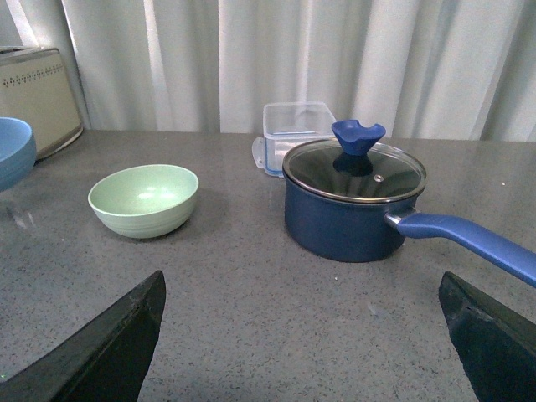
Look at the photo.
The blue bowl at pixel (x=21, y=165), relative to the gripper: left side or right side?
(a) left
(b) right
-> a
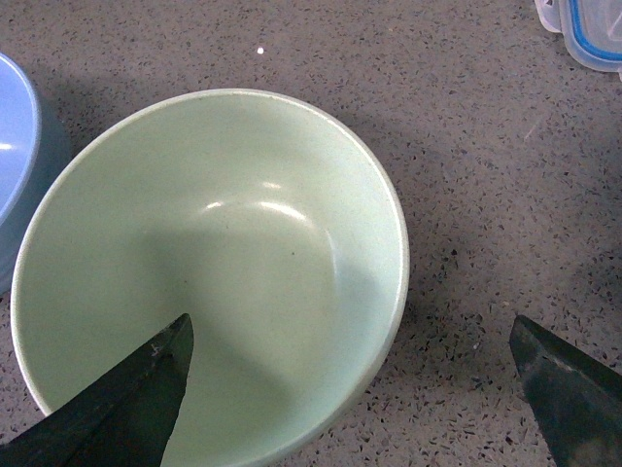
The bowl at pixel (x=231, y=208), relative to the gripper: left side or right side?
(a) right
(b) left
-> b
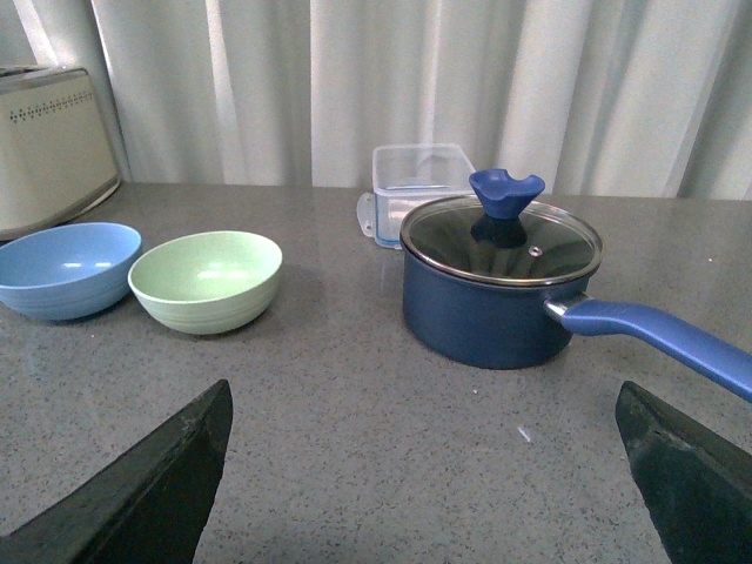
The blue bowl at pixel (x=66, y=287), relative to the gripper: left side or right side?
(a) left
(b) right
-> a
